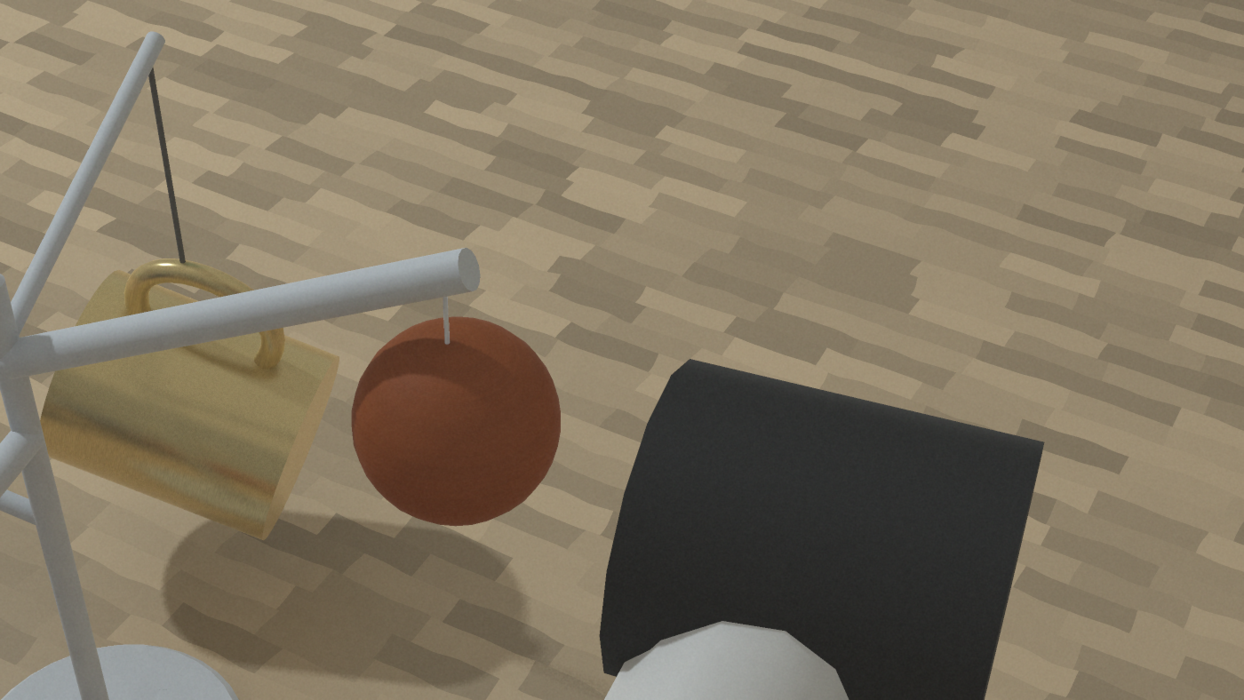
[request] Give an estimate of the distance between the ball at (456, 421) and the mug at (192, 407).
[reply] My estimate is 0.237 m.
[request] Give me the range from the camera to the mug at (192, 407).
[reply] 0.760 m.
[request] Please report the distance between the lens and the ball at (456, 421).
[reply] 0.559 m or so.
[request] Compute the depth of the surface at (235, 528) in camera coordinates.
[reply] Looks like 0.791 m.
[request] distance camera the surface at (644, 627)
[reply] Maybe 0.341 m.
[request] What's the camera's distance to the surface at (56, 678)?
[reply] Maybe 0.780 m.
